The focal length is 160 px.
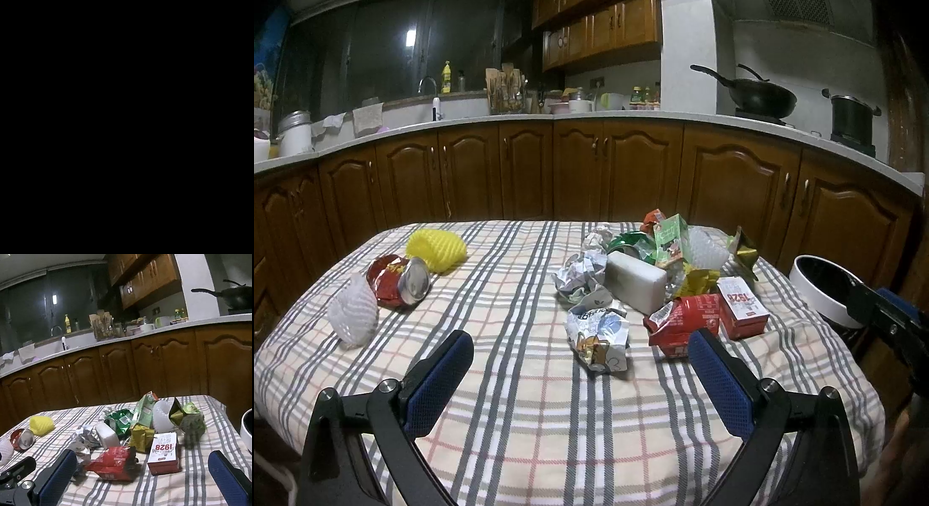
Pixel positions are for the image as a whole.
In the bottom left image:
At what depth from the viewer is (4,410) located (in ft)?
4.082

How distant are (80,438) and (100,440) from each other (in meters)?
0.048

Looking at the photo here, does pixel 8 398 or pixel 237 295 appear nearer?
pixel 237 295

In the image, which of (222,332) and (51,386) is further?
(51,386)

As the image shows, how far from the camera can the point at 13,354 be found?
1715 millimetres

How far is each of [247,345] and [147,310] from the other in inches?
76.49

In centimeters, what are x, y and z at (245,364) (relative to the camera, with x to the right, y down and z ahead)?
(53.9, -9.3, 58.6)

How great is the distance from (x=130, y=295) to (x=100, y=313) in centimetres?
48.9

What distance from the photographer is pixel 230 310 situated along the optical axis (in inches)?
30.01

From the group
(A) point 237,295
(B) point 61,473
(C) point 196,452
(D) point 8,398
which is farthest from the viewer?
(D) point 8,398

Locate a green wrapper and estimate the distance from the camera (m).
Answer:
(192, 426), 0.304 m

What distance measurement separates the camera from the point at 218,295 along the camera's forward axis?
76.7 centimetres

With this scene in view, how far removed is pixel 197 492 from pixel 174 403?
0.178m

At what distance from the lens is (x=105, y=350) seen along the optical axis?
1605mm

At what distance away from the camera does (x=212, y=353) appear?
0.763m

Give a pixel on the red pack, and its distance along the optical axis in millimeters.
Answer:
(114, 463), 235 millimeters

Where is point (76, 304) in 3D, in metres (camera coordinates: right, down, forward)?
(-0.747, -1.143, 2.131)

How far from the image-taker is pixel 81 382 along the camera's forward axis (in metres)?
1.547

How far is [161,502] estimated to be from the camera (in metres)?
0.172
